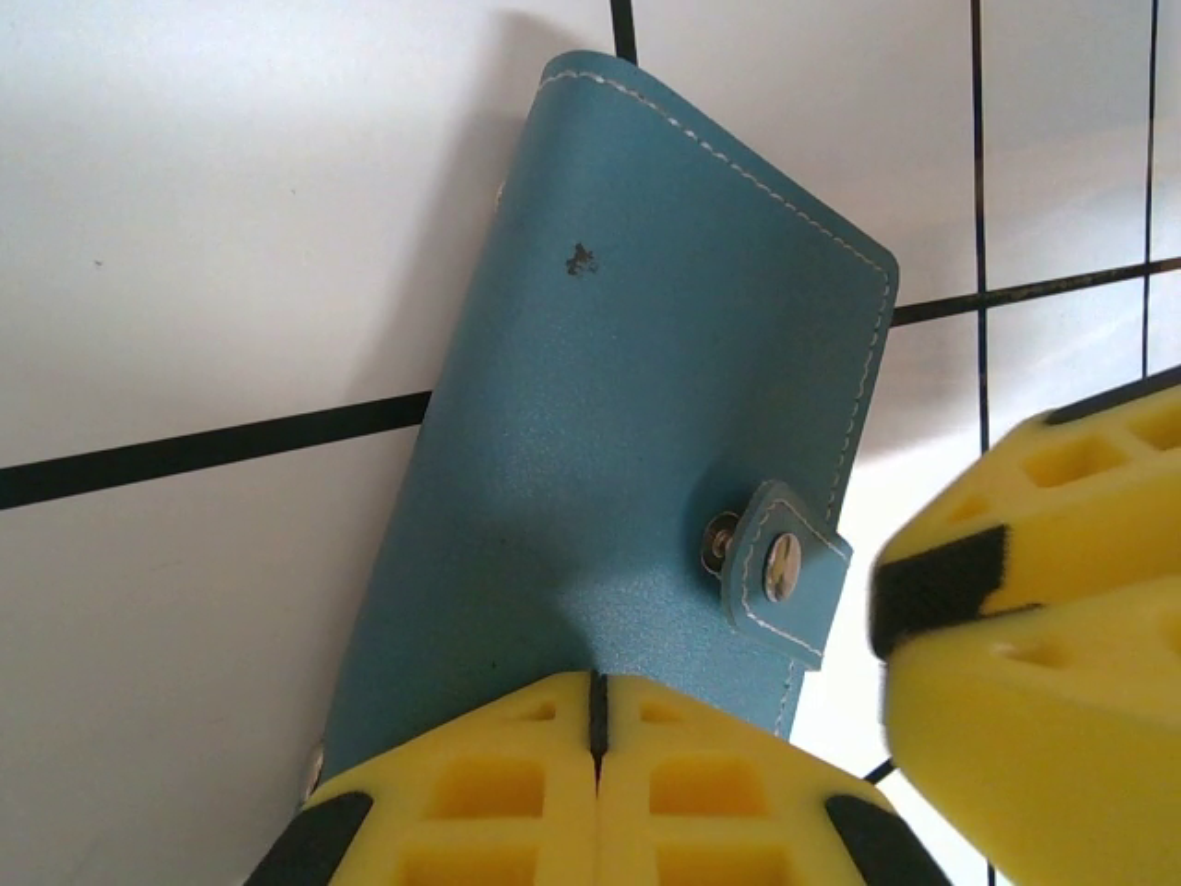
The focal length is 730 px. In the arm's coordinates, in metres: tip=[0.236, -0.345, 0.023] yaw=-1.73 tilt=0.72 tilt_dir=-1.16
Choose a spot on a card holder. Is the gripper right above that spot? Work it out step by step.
Card holder: pixel (628, 408)
Spot straight below the gripper: (529, 671)
Offset right in the image ≈ 0.004 m
Offset up in the image ≈ 0.039 m
Image right, in the arm's axes = (cos(yaw), sin(yaw)) = (cos(-1.73), sin(-1.73)) = (-0.159, -0.987)
Image up, in the arm's axes = (-sin(yaw), cos(yaw)) = (0.987, -0.159)
Move = offset right * image right + offset up * image up = 0.004 * (-0.159, -0.987) + 0.039 * (0.987, -0.159) = (0.038, -0.010) m
Goal = tip + move = (0.236, -0.345) + (0.038, -0.010) = (0.274, -0.355) m
Length of the move = sqrt(0.038^2 + (-0.010)^2) = 0.039 m
Lined up (within 0.02 m)? 0.039 >= 0.02, so no
